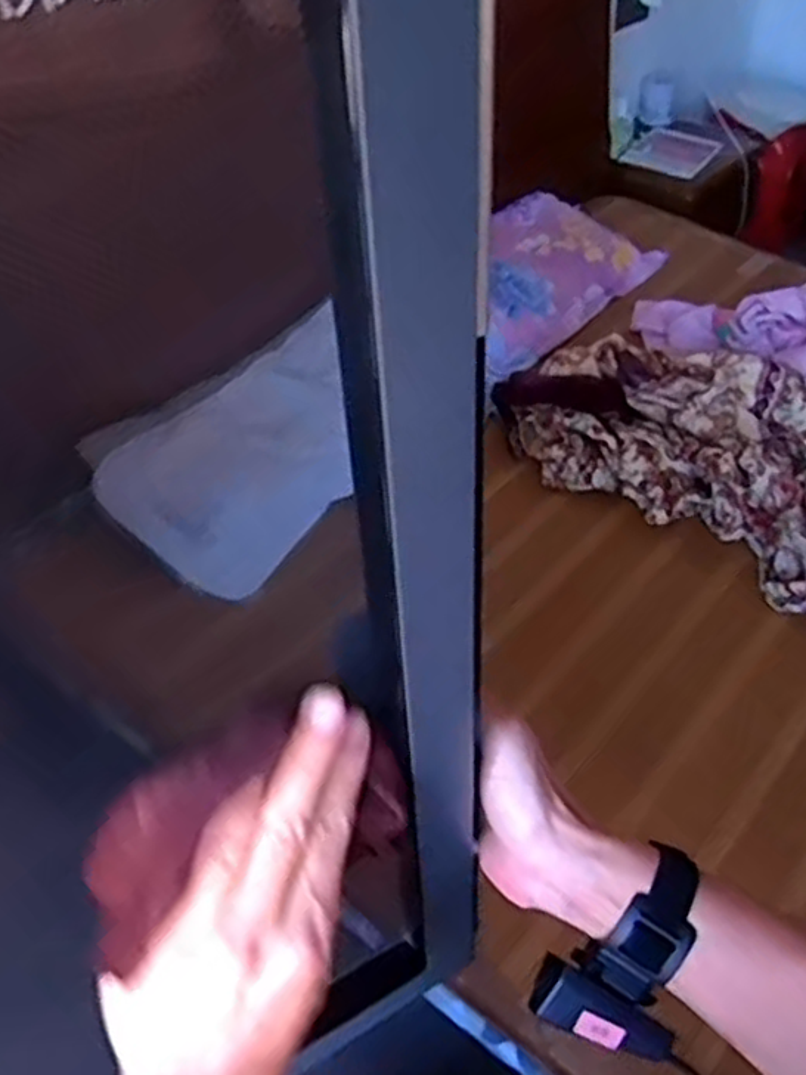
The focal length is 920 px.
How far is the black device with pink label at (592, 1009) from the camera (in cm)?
46.3
